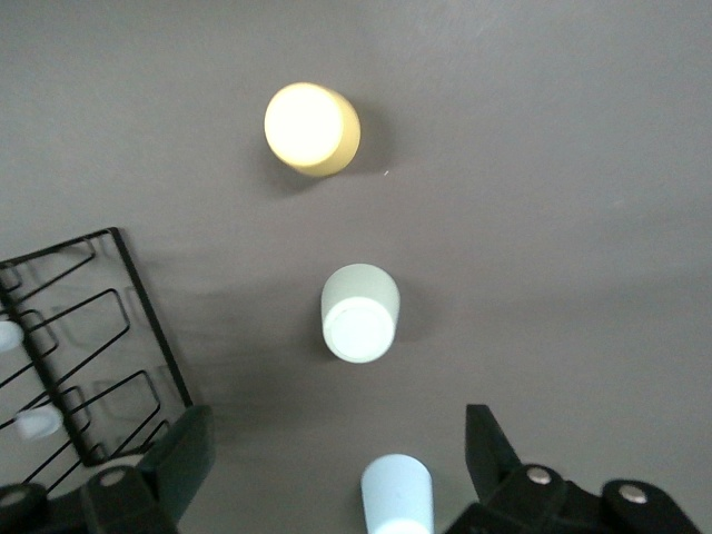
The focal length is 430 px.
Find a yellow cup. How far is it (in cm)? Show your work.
Pixel: (313, 127)
Opposite edges: (298, 170), (325, 88)
Apparent size = sqrt((325 - 298)**2 + (170 - 88)**2) = 86 px
Physical size ~ 6.1 cm
Distance from the camera = focal length * physical size / apparent size = 430 * 6.1 / 86 = 30.5 cm
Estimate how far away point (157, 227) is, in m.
0.41
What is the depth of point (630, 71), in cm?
37.8
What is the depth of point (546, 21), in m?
0.37
